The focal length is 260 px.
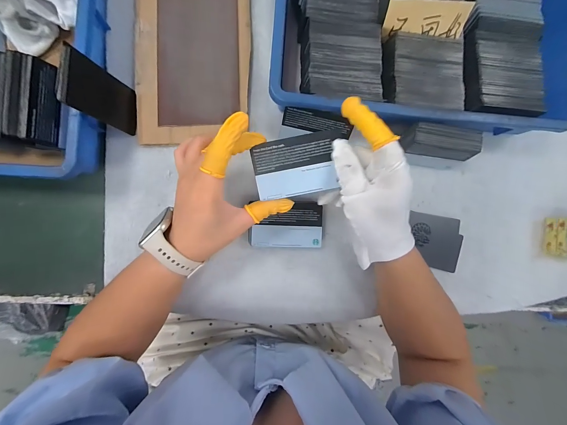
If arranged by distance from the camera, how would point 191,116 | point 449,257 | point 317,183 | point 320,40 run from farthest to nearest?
point 449,257 → point 191,116 → point 320,40 → point 317,183

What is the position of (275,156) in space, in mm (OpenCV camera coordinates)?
(-8, -52, 243)

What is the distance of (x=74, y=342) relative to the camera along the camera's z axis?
260 mm

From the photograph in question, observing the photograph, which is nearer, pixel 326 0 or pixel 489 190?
pixel 326 0

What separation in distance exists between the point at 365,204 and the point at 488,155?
26.1cm

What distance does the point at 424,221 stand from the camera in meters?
0.352

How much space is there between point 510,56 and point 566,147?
0.594ft

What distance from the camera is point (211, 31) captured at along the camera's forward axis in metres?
0.322

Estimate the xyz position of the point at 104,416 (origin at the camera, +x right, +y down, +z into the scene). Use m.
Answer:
(-0.150, 0.172, 0.219)

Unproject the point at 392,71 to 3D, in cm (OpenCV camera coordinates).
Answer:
(12.7, -16.3, 30.3)

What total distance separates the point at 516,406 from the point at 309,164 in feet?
5.449

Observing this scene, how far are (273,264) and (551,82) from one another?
1.374ft

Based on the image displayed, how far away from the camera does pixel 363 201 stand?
0.229 metres

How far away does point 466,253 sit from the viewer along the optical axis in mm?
357

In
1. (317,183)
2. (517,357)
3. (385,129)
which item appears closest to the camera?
(385,129)

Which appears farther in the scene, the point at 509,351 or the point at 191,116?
the point at 509,351

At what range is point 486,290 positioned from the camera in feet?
1.170

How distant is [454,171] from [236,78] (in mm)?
316

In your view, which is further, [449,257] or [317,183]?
[449,257]

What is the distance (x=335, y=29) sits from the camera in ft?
0.957

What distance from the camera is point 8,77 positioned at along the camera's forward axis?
256 mm

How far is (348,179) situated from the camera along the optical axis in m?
0.229

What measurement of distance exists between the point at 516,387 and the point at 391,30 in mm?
1637
